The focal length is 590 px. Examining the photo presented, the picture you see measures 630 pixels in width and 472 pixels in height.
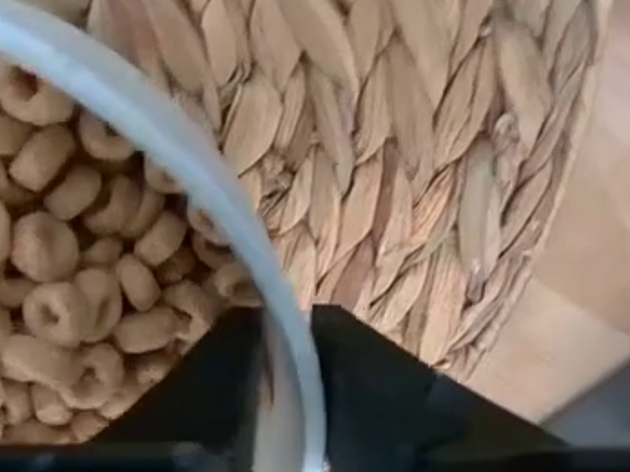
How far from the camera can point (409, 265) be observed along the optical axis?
176 millimetres

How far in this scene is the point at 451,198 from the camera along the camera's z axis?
16.8 cm

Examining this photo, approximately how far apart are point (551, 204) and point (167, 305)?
0.111m

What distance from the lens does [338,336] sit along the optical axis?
3.53 inches

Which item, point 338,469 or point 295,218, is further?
point 295,218

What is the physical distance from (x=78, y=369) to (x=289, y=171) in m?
0.073

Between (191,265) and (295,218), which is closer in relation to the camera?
(191,265)

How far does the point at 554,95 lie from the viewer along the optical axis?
15.7 cm

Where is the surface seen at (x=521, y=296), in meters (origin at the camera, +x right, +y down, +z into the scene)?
(0.064, 0.019, 0.196)

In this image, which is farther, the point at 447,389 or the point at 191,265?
the point at 191,265

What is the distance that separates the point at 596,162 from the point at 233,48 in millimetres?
107

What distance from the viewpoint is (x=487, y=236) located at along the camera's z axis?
0.175 meters

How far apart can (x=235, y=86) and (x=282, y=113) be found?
14 millimetres

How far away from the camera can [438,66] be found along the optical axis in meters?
0.148

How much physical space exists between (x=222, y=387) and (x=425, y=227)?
0.363 ft

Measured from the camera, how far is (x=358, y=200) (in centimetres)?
16.4

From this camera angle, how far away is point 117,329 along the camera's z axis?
0.410 feet

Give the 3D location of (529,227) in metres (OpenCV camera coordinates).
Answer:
(0.060, -0.002, 0.176)

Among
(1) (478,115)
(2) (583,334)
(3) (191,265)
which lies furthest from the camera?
(2) (583,334)

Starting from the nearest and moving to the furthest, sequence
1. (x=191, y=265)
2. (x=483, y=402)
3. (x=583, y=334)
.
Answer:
1. (x=483, y=402)
2. (x=191, y=265)
3. (x=583, y=334)

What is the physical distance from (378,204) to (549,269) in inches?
2.49

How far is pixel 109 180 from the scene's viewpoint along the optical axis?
0.397 ft

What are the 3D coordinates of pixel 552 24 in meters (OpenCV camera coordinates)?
(0.056, -0.051, 0.148)
